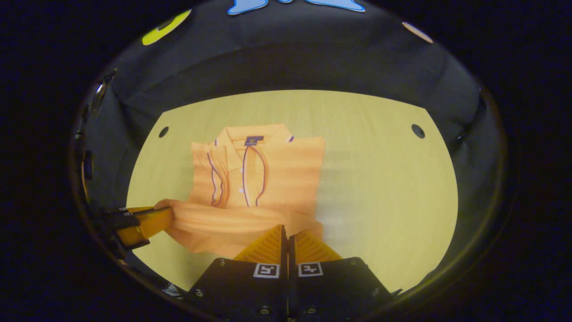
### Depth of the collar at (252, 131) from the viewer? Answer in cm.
I'd estimate 32.7 centimetres.

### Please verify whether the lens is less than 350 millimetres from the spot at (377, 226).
yes

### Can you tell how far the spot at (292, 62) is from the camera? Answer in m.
It's 0.304 metres away.

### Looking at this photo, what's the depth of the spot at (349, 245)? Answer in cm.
About 19.3 centimetres from the camera.

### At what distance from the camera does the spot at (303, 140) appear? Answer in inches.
Estimated at 11.6 inches.

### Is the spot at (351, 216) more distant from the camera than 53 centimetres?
no

